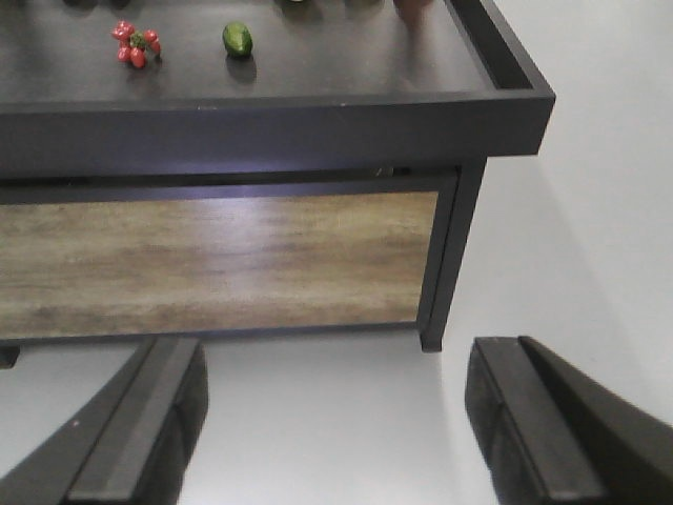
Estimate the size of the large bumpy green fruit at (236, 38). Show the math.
Physical span ≈ 6.4 cm
Edges: (231, 22), (243, 56)
Span in the image = √((243 − 231)² + (56 − 22)²) = 36 px
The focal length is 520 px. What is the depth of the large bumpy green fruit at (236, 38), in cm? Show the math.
Distance from the camera = focal length × physical span ÷ span in the image = 520 × 6.4 ÷ 36 = 92.4 cm
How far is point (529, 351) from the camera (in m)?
0.117
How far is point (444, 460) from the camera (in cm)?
107.7
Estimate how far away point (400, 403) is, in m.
1.165
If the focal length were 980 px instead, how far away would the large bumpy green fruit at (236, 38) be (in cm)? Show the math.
Distance from the camera = focal length × physical span ÷ span in the image = 980 × 6.4 ÷ 36 = 174.2 cm
